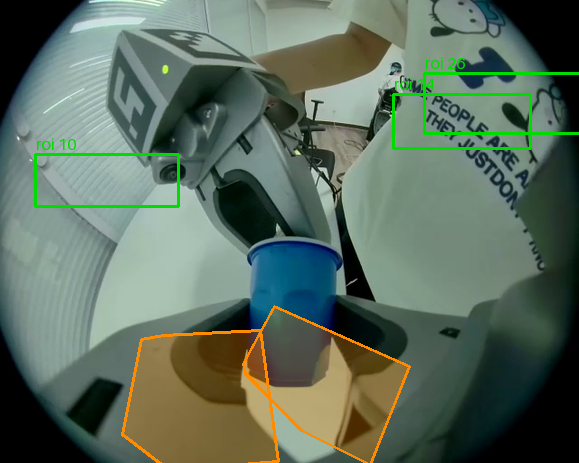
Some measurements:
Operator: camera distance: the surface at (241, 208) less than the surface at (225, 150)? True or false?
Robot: False
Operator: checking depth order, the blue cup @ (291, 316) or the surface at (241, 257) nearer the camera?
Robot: The blue cup @ (291, 316)
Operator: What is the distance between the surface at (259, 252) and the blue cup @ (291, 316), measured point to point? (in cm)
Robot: 4.9 centimeters
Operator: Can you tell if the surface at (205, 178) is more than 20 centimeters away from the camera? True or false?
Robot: False
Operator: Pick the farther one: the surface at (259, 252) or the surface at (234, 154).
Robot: The surface at (259, 252)
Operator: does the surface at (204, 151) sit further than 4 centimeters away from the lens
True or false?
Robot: True
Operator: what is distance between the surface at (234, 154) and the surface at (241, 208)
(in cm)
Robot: 5.7 centimeters
